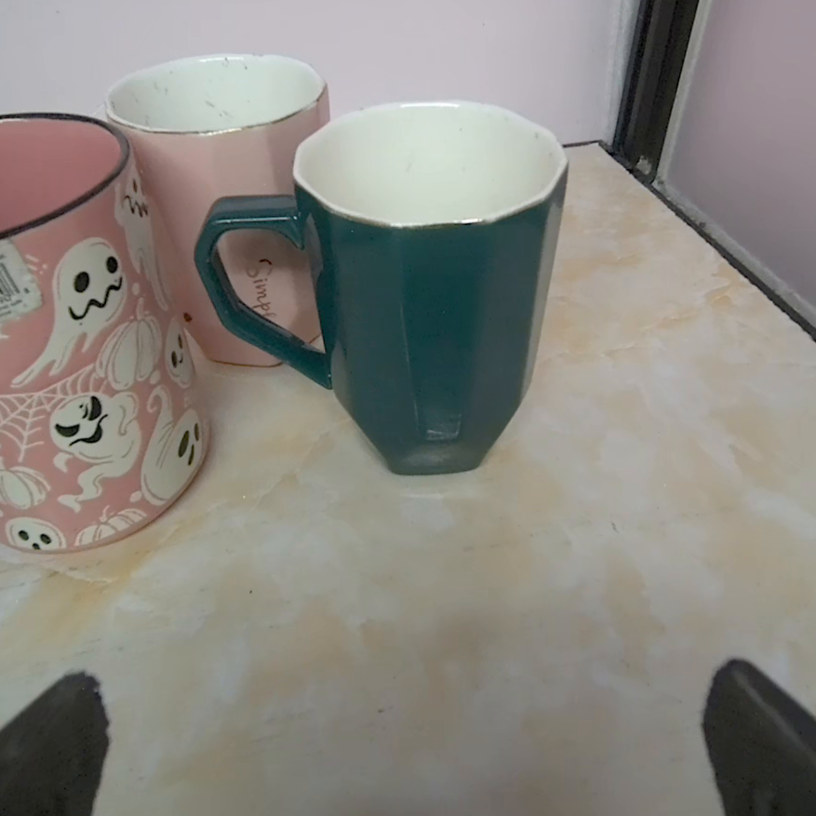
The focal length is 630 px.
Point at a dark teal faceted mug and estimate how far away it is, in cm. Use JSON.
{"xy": [434, 334], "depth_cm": 19.8}
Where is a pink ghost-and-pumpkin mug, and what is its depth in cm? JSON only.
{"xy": [20, 372], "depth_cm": 17.7}
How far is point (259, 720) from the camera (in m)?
0.184
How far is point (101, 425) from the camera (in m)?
0.200
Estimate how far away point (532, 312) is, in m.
0.212
